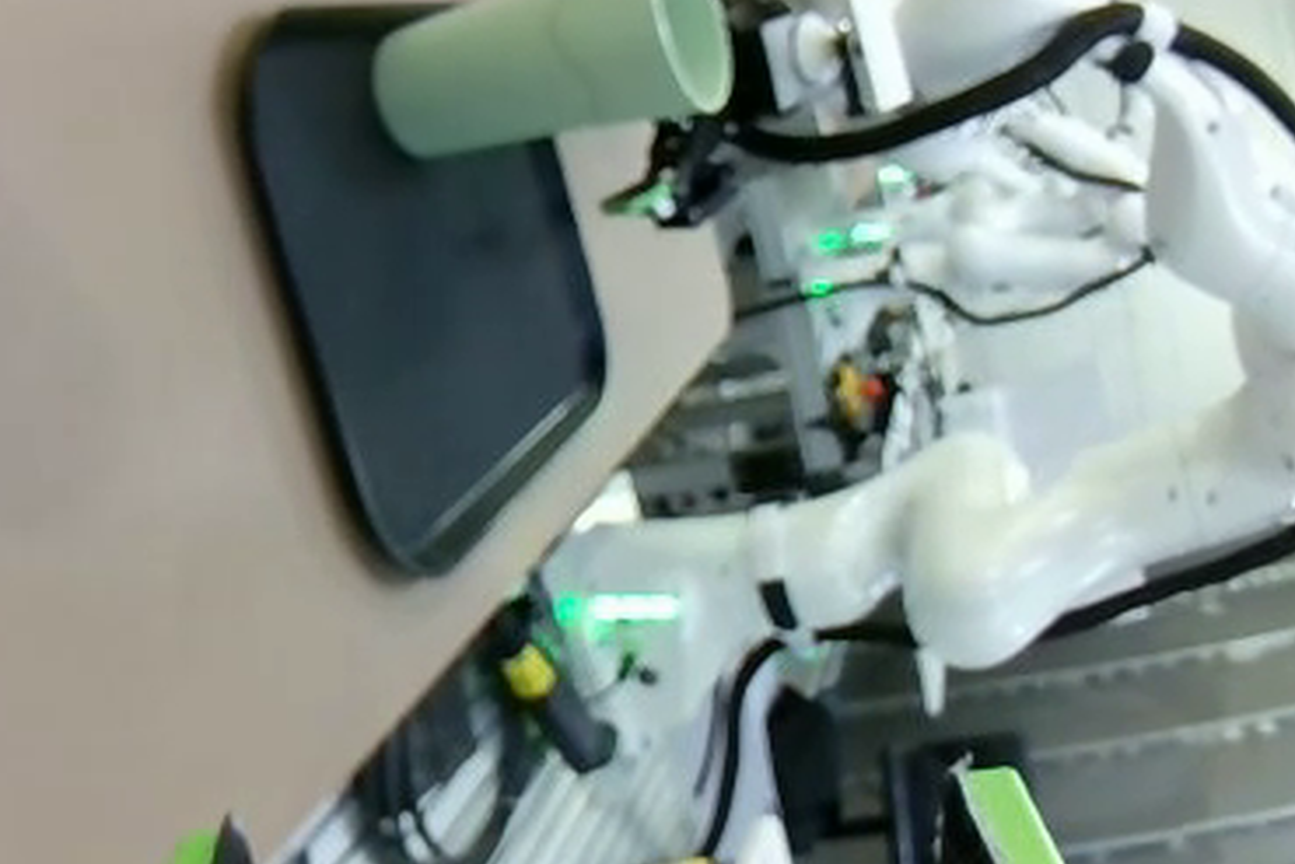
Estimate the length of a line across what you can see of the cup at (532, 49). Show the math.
Actual size ~ 17.6 cm
Edges: (376, 81), (722, 12)
Size in pixels = sqrt((722 - 376)**2 + (81 - 12)**2) = 353 px
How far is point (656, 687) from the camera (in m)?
1.092
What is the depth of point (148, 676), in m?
0.405
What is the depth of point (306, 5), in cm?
55.2
